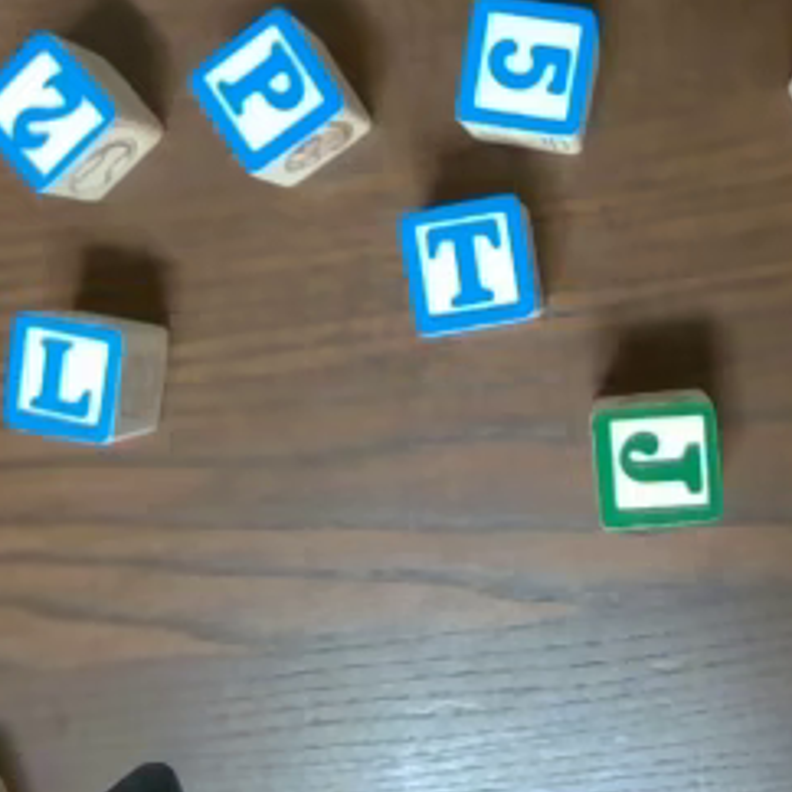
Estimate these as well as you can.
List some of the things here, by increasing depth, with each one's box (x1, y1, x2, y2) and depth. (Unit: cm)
blue letter block: [399, 196, 543, 337]; 25.7 cm
blue letter block: [193, 10, 370, 187]; 25.7 cm
green letter block: [592, 393, 723, 530]; 25.8 cm
blue letter block: [7, 314, 167, 445]; 27.2 cm

